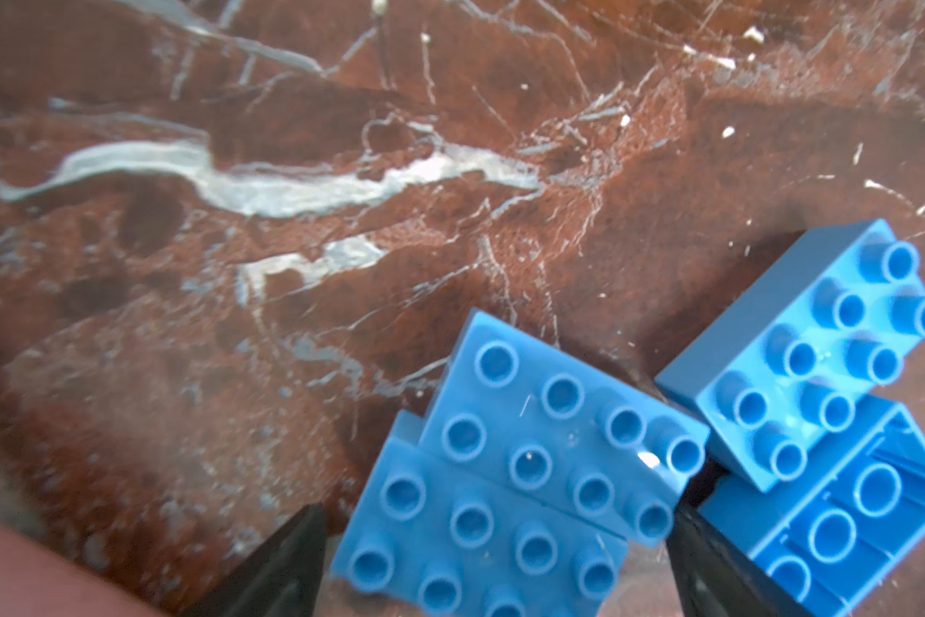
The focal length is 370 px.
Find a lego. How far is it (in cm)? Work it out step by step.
Location: (452, 544)
Edges: (363, 492), (602, 601)
Apparent size = √((602 − 363)² + (601 − 492)²) = 263 px
Real size ≈ 5.9 cm
Depth = focal length × real size ÷ apparent size = 370 × 5.9 ÷ 263 = 8.3 cm
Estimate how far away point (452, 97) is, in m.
0.09
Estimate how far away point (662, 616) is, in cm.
11.4
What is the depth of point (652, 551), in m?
0.11
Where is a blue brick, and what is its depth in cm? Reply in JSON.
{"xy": [817, 337], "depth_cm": 9.0}
